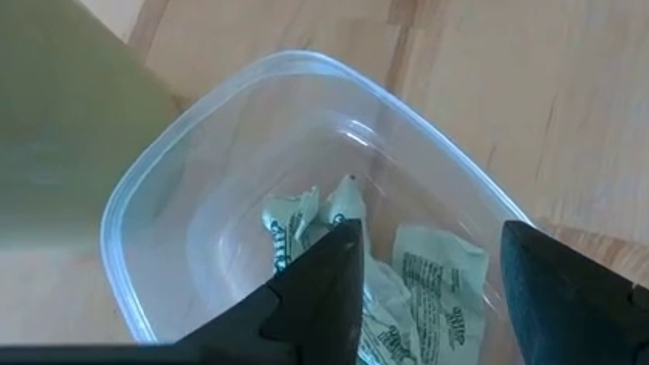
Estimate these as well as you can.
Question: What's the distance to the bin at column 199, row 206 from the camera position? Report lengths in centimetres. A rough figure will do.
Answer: 20

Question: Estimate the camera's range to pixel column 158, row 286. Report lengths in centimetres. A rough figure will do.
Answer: 19

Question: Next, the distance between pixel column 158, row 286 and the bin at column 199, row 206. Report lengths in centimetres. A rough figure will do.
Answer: 3

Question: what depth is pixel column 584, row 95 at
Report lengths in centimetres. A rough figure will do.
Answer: 17

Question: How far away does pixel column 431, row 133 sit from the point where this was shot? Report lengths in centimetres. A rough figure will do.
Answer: 17

